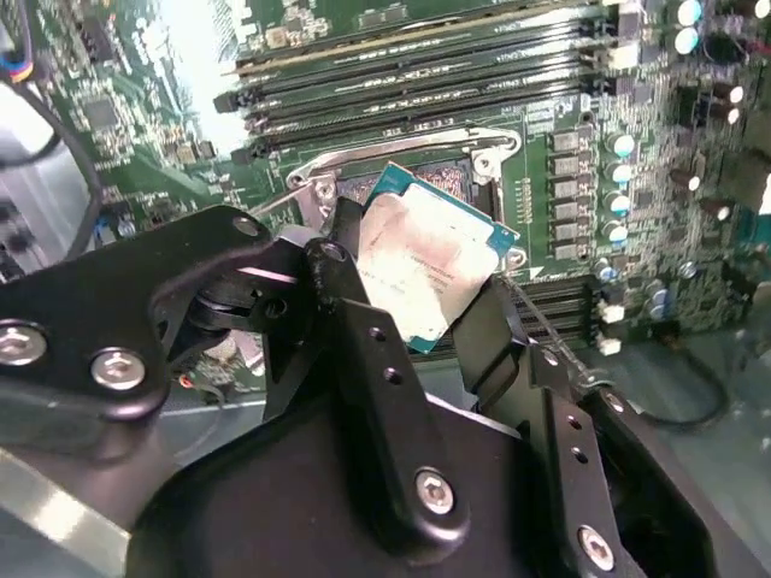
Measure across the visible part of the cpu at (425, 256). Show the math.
Physical size: about 4.5 cm
Edges: (366, 204), (473, 299)
Apparent size = sqrt((473 - 366)^2 + (299 - 204)^2) = 143 px
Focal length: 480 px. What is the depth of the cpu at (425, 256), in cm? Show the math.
Depth = focal length * physical size / apparent size = 480 * 4.5 / 143 = 15.1 cm
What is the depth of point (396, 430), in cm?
7.0
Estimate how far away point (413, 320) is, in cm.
15.3
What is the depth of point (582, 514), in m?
0.074
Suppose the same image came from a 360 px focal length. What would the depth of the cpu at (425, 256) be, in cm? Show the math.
Depth = focal length * physical size / apparent size = 360 * 4.5 / 143 = 11.3 cm
